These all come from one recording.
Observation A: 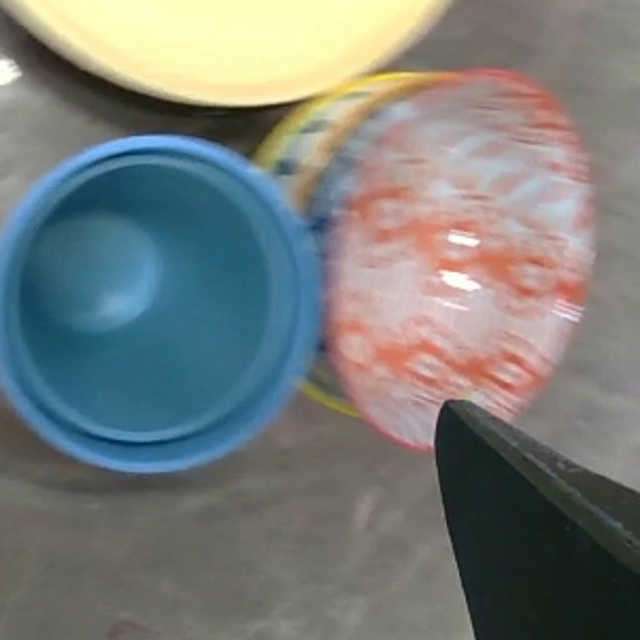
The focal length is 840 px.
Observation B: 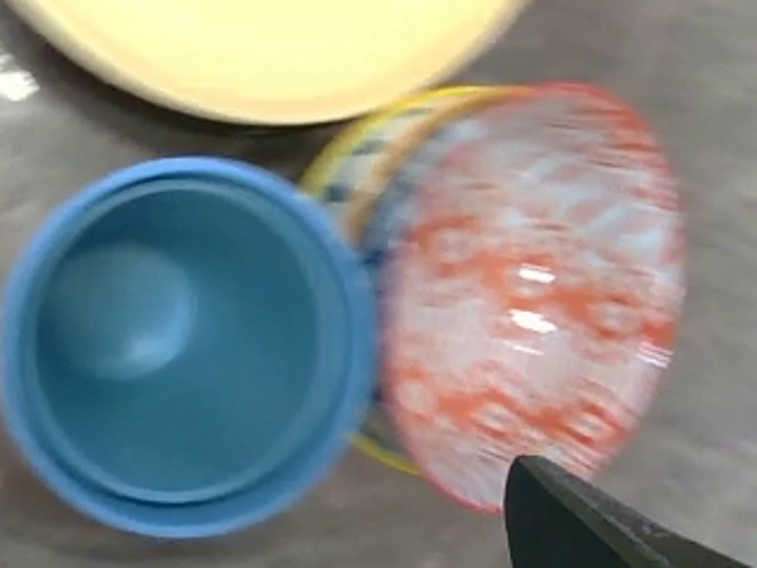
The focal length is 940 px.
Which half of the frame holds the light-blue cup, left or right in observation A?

Left

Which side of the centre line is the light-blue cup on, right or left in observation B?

Left

